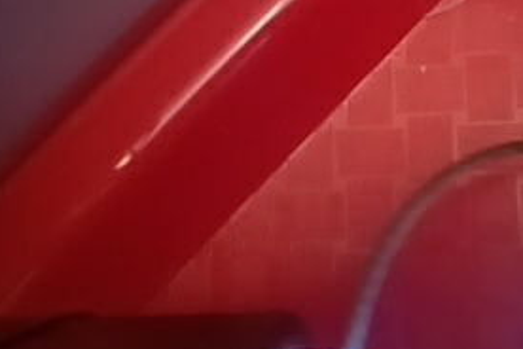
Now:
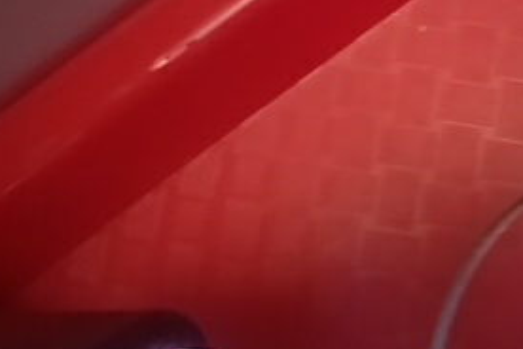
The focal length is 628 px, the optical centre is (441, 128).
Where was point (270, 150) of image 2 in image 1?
[267, 245]
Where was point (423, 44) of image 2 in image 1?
[427, 86]
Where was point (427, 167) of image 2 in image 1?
[460, 231]
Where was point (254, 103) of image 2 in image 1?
[238, 192]
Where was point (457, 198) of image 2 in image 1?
[503, 260]
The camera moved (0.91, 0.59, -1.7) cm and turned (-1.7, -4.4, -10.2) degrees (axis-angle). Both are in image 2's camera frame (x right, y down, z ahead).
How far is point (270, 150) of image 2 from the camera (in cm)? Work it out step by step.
In image 1: (267, 245)
Lens distortion: small
Corrected for the turn = (267, 245) rotated by (1.7, 4.4, 10.2) degrees = (303, 196)
Disparity in y = 196 - 150 = 46 px
Pixels from centre = 196 - 128 = 68 px
Depth = (focal length * move down - pixels from centre * move ahead) / disparity = (628 * 0.59 - 68 * (-1.7)) / 46 = (370.52 - (-115.6)) / 46 = 486.12 / 46 = 10.6 cm
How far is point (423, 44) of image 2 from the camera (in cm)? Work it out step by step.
In image 1: (427, 86)
Lens distortion: small
Corrected for the turn = (427, 86) rotated by (1.7, 4.4, 10.2) degrees = (484, 70)
Disparity in x = 484 - 423 = 61 px
Pixels from centre = 484 - 441 = 43 px
Depth = (focal length * move right - pixels from centre * move ahead) / disparity = (628 * 0.91 - 43 * (-1.7)) / 61 = (571.48 - (-73.1)) / 61 = 644.58 / 61 = 10.6 cm
